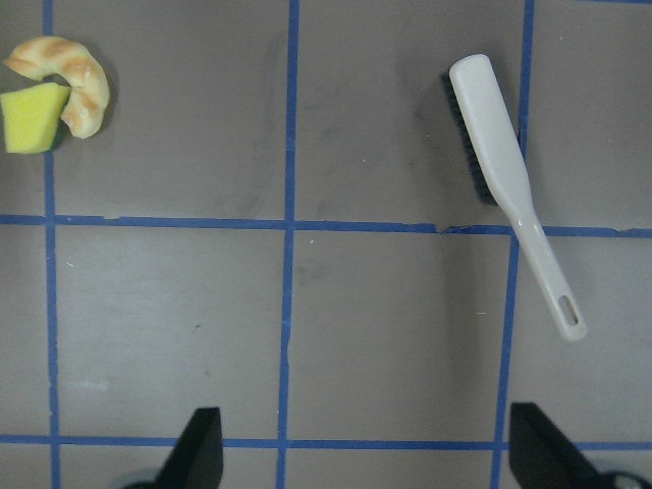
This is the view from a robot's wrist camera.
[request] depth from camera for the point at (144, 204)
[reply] 48.4 cm
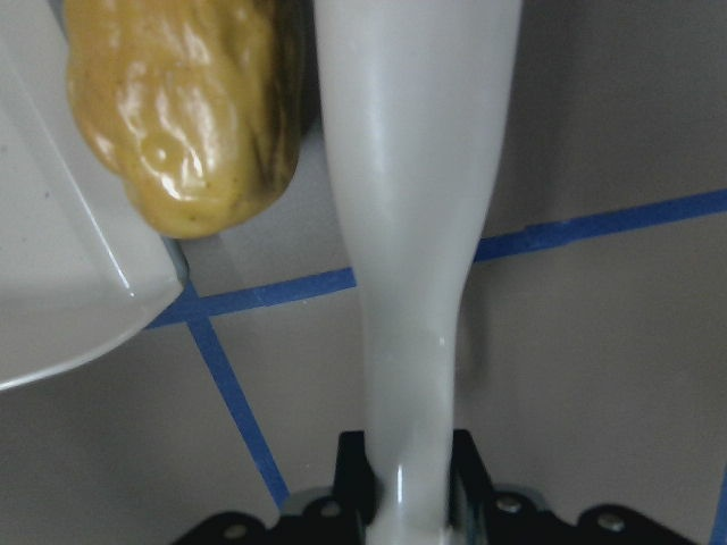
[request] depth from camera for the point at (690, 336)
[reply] 23.3 cm
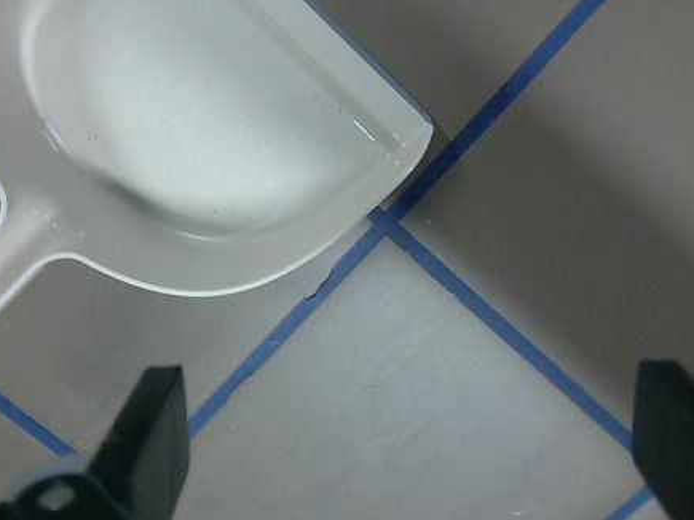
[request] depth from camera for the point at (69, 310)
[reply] 43.1 cm
